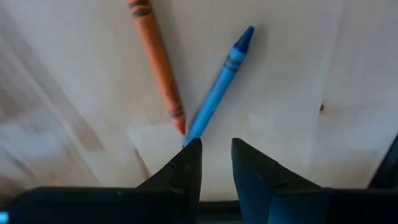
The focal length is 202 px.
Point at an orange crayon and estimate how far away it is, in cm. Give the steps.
Pixel: (157, 59)
Edge pixels: (151, 69), (170, 62)
Size in pixels = sqrt((170 - 151)**2 + (69 - 62)**2) = 20 px
True size ~ 1.1 cm
Distance = focal length * true size / size in pixels = 202 * 1.1 / 20 = 11.1 cm
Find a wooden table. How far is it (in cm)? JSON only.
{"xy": [311, 74], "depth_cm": 11.4}
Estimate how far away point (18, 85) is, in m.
0.13
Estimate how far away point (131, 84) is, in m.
0.13
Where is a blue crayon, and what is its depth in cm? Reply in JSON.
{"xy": [217, 93], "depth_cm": 12.0}
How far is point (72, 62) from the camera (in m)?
0.12
